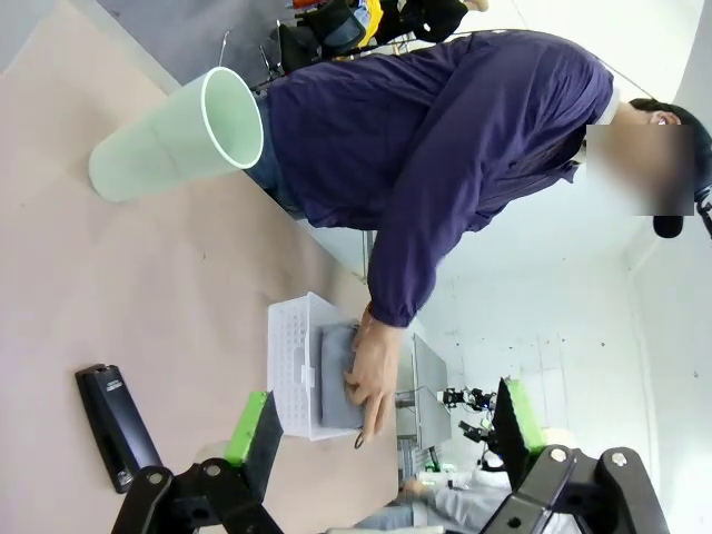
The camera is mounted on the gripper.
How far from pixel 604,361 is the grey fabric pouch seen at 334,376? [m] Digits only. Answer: 3.196
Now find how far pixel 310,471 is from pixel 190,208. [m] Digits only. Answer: 0.474
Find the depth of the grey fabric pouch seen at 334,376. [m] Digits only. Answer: 0.700
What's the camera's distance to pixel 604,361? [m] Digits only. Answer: 2.967
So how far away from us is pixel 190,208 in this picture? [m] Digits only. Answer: 0.465
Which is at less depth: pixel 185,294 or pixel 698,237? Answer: pixel 185,294
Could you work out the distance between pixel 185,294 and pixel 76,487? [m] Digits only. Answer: 0.250
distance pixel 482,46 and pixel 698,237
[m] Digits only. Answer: 2.475
